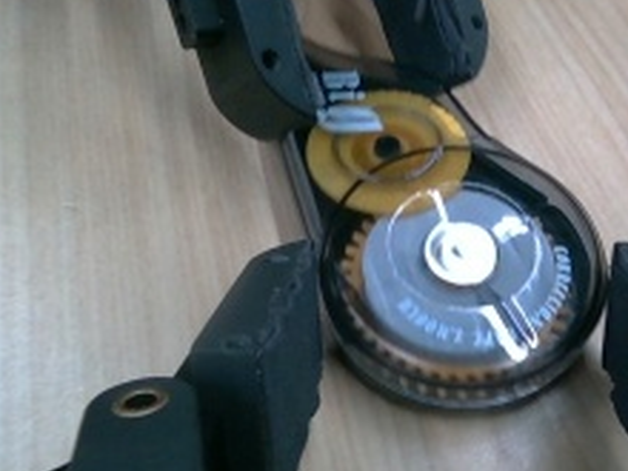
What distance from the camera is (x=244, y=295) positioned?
3.16 inches

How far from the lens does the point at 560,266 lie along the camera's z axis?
0.287 ft

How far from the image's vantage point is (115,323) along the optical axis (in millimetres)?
116

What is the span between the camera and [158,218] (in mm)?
128

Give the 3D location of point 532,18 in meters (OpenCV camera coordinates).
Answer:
(0.057, -0.056, 0.155)

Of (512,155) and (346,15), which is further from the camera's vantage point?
(346,15)

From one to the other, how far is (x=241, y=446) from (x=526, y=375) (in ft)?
0.147

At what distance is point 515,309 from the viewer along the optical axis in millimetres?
86

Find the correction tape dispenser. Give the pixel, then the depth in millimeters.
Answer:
(452, 266), 89 millimeters

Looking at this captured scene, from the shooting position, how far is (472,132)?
11.8 centimetres

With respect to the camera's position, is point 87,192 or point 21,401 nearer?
point 21,401

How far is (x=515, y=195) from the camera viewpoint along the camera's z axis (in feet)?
0.308

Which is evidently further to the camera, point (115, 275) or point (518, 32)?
point (518, 32)

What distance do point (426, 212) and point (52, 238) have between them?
0.072 m

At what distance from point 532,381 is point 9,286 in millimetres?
94

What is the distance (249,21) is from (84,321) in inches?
2.35

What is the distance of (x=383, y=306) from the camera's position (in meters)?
0.099

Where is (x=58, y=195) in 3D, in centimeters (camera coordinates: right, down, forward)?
(-5.0, -0.8, 13.3)
